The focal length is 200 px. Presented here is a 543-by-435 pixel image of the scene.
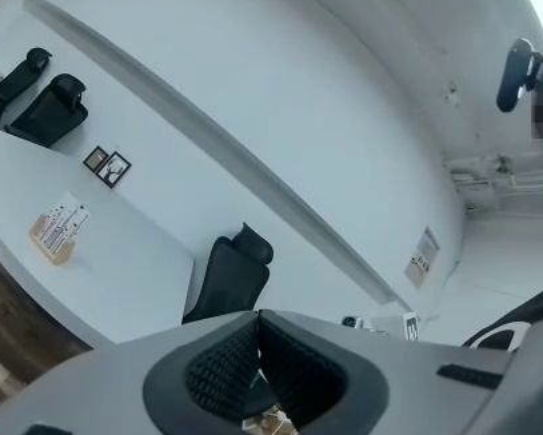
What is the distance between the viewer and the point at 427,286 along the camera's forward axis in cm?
170.1

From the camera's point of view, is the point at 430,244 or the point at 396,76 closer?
the point at 396,76

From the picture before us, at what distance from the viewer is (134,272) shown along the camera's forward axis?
1.600ft

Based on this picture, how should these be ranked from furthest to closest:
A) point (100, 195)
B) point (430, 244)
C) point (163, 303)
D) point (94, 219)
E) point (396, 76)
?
1. point (430, 244)
2. point (396, 76)
3. point (100, 195)
4. point (94, 219)
5. point (163, 303)

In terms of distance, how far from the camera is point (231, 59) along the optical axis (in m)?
1.039

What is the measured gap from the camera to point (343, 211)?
129.6 cm

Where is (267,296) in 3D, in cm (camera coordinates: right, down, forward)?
(-2.4, 53.7, 130.4)

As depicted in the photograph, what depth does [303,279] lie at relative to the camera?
1380mm

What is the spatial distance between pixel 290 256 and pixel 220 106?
103.1cm

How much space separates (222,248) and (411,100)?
2.028 metres

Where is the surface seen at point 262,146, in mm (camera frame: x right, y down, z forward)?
(-51, -409, 1114)

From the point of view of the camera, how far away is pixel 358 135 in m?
1.326

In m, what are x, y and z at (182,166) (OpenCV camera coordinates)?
(-0.533, -0.311, 1.123)

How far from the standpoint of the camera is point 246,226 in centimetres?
112.4

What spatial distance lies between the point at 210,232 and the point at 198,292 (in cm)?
38.7

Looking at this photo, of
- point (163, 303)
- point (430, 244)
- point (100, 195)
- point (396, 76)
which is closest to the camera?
point (163, 303)

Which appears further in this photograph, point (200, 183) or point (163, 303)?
point (200, 183)

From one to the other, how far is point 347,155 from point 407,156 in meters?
0.667

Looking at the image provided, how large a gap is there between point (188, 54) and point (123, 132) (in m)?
0.626

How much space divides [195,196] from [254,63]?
91.8 cm

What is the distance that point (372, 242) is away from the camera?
1.397m

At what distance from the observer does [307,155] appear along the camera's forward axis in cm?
120.4

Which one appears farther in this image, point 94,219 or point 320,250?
point 320,250
